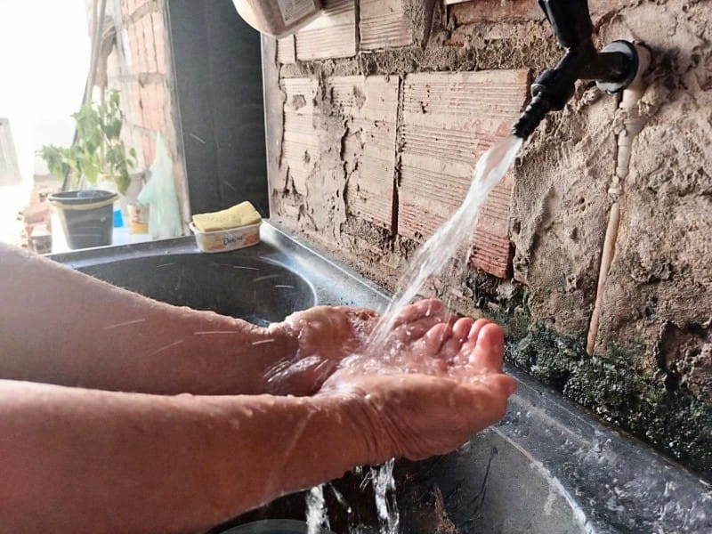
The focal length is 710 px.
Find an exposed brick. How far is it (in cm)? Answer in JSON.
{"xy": [455, 152], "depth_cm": 81.4}
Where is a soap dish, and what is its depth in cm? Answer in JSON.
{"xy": [227, 238], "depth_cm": 111.5}
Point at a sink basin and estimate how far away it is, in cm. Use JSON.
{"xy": [214, 284], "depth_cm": 113.0}
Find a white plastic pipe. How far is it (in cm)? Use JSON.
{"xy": [615, 183], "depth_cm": 67.3}
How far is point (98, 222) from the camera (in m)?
1.518
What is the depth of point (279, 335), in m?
0.771
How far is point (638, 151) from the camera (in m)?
0.658
